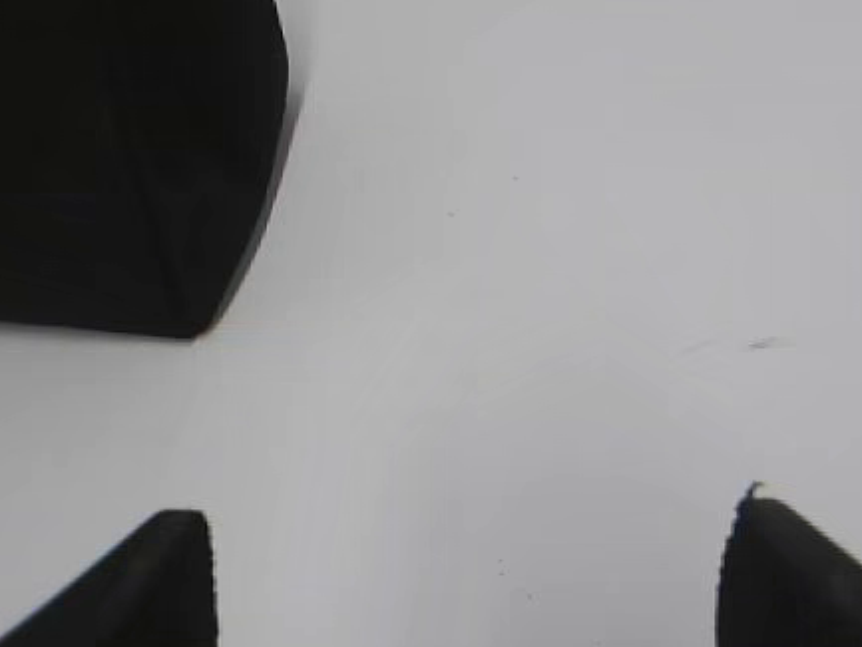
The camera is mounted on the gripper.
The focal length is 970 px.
[request] The bag seen at x=82, y=138 is to the right of the end effector, true?
[reply] no
[request] From this vantage point, how far off is the bag seen at x=82, y=138?
[reply] The distance from the camera to the bag seen at x=82, y=138 is 33.2 cm.
[request] In the gripper's frame of reference, is the bag seen at x=82, y=138 up or down from the jaws' axis, and how much?
[reply] In the tool frame, the bag seen at x=82, y=138's up/down displacement from the approach line is 1.0 cm up.
